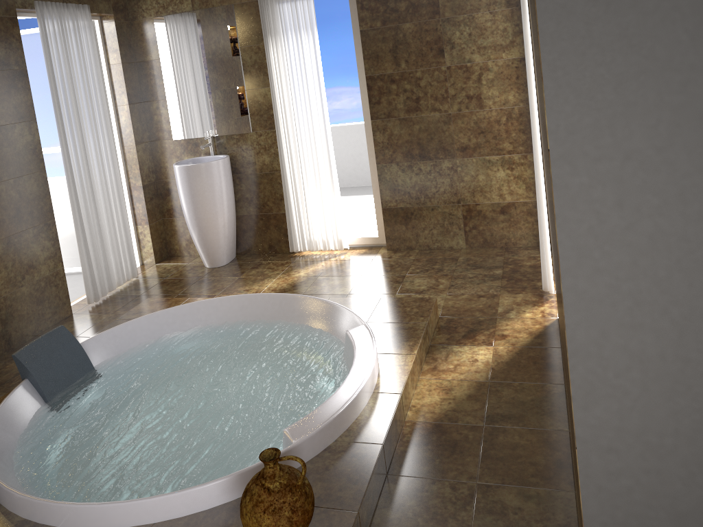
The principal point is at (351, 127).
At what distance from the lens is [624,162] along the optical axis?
64cm

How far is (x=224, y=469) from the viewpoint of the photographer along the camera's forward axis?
2.26 meters

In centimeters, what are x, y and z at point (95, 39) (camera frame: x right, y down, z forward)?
(-204, -70, 472)

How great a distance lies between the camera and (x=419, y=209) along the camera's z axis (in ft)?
15.4

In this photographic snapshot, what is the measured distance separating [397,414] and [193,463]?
827 mm

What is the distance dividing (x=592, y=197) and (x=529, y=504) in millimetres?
1836

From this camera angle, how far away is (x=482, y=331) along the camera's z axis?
3259 mm

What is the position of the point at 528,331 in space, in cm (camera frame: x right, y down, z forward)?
(95, 110, 319)

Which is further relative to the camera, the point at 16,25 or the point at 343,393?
the point at 16,25

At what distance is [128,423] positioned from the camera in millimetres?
2659

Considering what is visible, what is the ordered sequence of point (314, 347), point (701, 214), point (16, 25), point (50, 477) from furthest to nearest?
point (16, 25), point (314, 347), point (50, 477), point (701, 214)

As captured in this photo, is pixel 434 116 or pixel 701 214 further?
pixel 434 116

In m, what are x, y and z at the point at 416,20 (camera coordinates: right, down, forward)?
(0.49, -0.81, 4.49)

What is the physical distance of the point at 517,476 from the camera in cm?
214

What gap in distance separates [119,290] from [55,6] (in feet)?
7.30

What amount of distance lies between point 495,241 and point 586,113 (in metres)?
4.10

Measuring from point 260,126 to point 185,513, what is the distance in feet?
10.8

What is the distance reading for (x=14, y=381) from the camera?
3366 millimetres

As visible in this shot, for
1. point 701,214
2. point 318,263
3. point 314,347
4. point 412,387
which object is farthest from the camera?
point 318,263

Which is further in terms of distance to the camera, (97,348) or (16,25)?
(16,25)

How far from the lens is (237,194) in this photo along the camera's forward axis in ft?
16.9

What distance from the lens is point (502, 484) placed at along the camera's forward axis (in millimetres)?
2110

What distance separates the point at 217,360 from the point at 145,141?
8.67 ft
